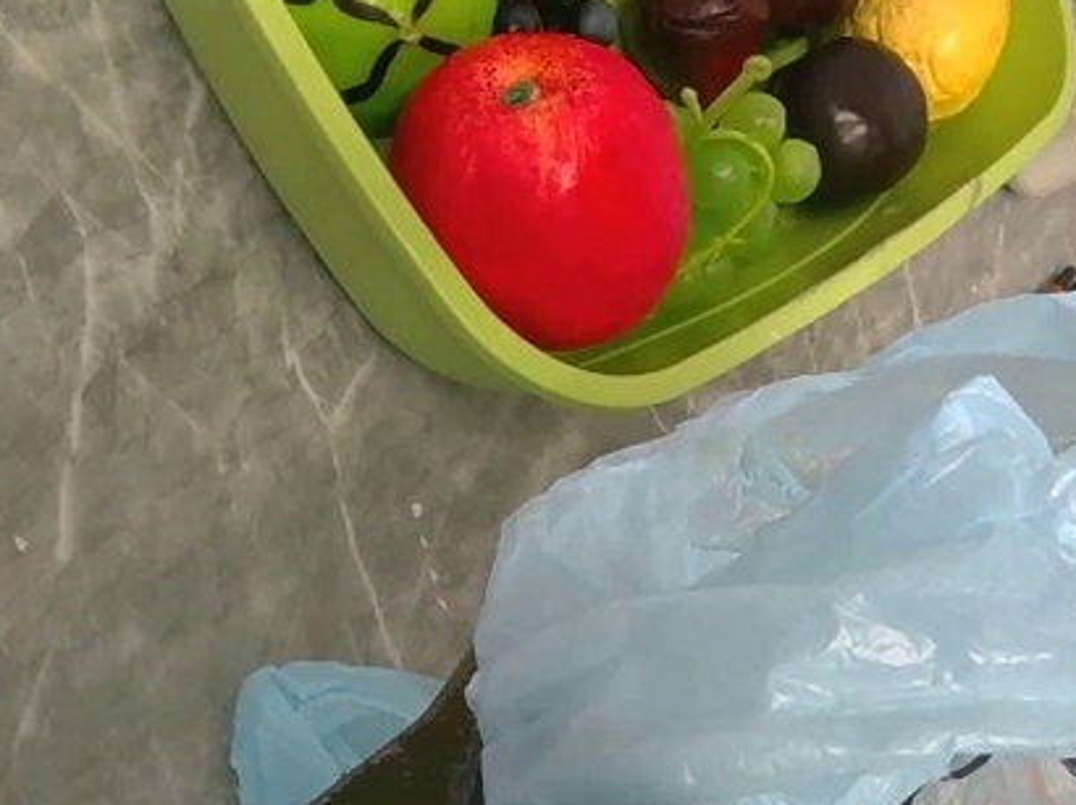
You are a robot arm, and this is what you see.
- Would the tray at x=717, y=323 mostly fit inside a crop of the image's left half?
a) yes b) no
- b
- If I add a logo on one half, which half makes it overlap the part of the plastic bag at x=1066, y=599, left or right?
a) right b) left
- a
- If the camera had to dodge the tray at x=717, y=323, which way should it dodge, right or left?
a) left b) right
- a
